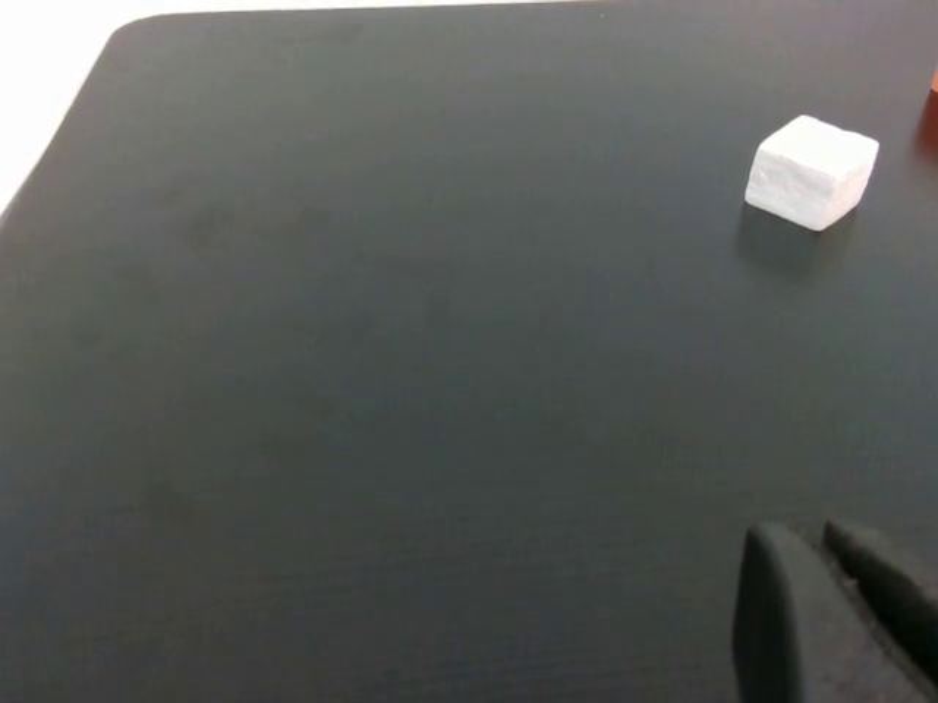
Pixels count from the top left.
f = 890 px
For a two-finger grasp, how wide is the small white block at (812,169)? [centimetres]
4.4
